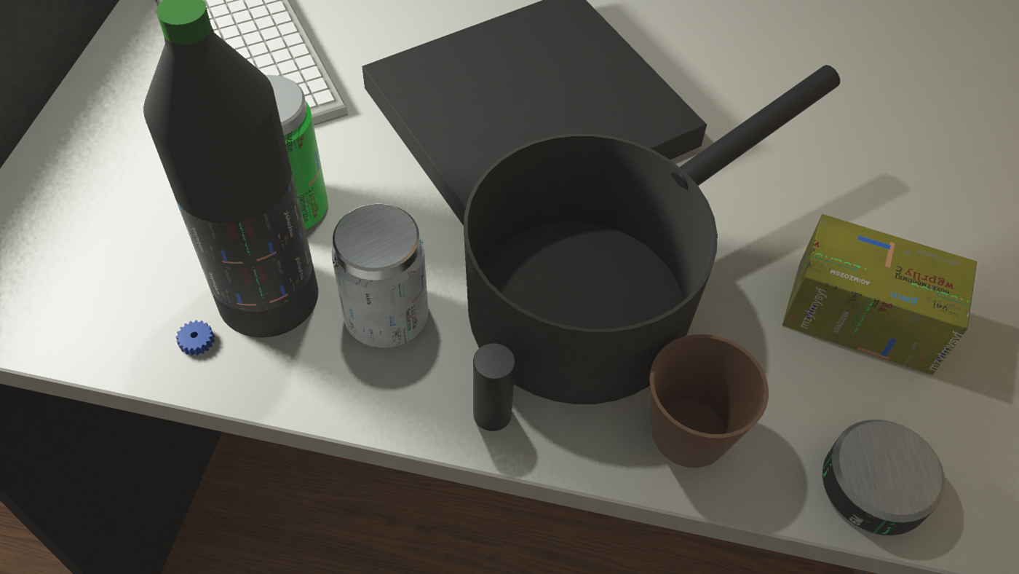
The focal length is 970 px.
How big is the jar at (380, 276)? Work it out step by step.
Actual span ≈ 12.4 cm
Endpoints: (372, 203), (388, 347)
Apparent span = √((388 - 372)² + (347 - 203)²) = 145 px
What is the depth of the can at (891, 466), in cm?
76.9
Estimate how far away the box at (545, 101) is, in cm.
101.2
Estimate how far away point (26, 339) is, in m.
0.823
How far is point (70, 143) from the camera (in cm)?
95.3
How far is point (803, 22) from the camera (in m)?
1.091
